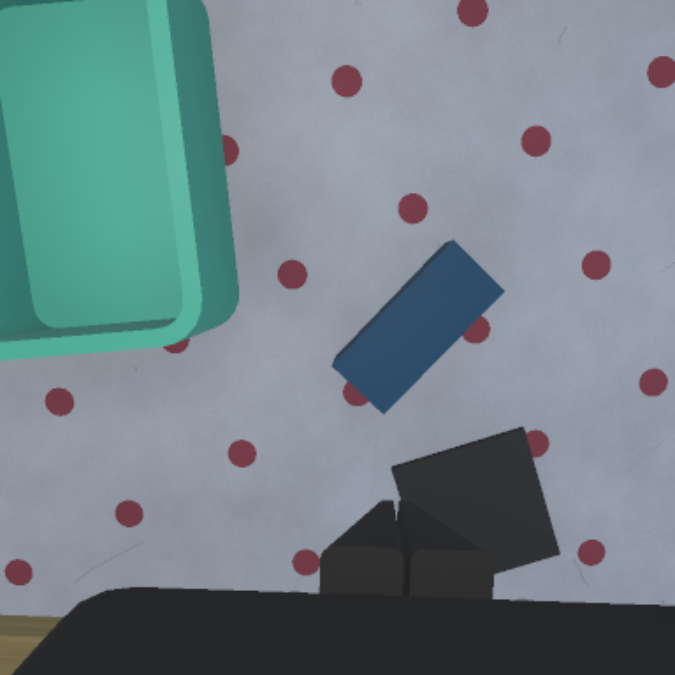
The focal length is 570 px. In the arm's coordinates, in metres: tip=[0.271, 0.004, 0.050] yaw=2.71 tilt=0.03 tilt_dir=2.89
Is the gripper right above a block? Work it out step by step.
Block: at (417, 326)
Spot straight below the gripper: (383, 429)
Gap right in the picture ≈ 0.009 m
Gap up in the picture ≈ 0.045 m
Picture right, in the arm's axes = (cos(yaw), sin(yaw)) = (cos(2.71), sin(2.71)) = (-0.908, 0.418)
Picture up, in the arm's axes = (-sin(yaw), cos(yaw)) = (-0.418, -0.908)
Move = gap right × picture right + gap up × picture up = 0.009 × (-0.908, 0.418) + 0.045 × (-0.418, -0.908) = (-0.027, -0.037) m
New position = tip + move = (0.271, 0.004) + (-0.027, -0.037) = (0.244, -0.033) m
Length of the move = √((-0.027)² + (-0.037)²) = 0.046 m
Lined up (within 0.02 m)? 0.046 ≥ 0.02, so no
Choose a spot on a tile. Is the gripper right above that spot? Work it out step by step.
Tile: at (486, 496)
Spot straight below the gripper: (383, 429)
Gap right in the picture ≈ 0.042 m
Gap up in the picture ≈ -0.026 m
Picture right, in the arm's axes = (cos(yaw), sin(yaw)) = (cos(2.71), sin(2.71)) = (-0.908, 0.418)
Picture up, in the arm's axes = (-sin(yaw), cos(yaw)) = (-0.418, -0.908)
Move = gap right × picture right + gap up × picture up = 0.042 × (-0.908, 0.418) + (-0.026) × (-0.418, -0.908) = (-0.027, 0.041) m
New position = tip + move = (0.271, 0.004) + (-0.027, 0.041) = (0.244, 0.045) m
Length of the move = √((-0.027)² + 0.041²) = 0.049 m
Lined up (within 0.02 m)? 0.049 ≥ 0.02, so no
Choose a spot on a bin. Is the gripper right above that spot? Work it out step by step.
Bin: at (71, 178)
Spot straight below the gripper: (383, 429)
Gap right in the picture ≈ -0.121 m
Gap up in the picture ≈ 0.095 m
Picture right, in the arm's axes = (cos(yaw), sin(yaw)) = (cos(2.71), sin(2.71)) = (-0.908, 0.418)
Picture up, in the arm's axes = (-sin(yaw), cos(yaw)) = (-0.418, -0.908)
Move = gap right × picture right + gap up × picture up = -0.121 × (-0.908, 0.418) + 0.095 × (-0.418, -0.908) = (0.070, -0.137) m
New position = tip + move = (0.271, 0.004) + (0.070, -0.137) = (0.341, -0.133) m
Length of the move = √(0.070² + (-0.137)²) = 0.154 m
Lined up (within 0.02 m)? 0.154 ≥ 0.02, so no
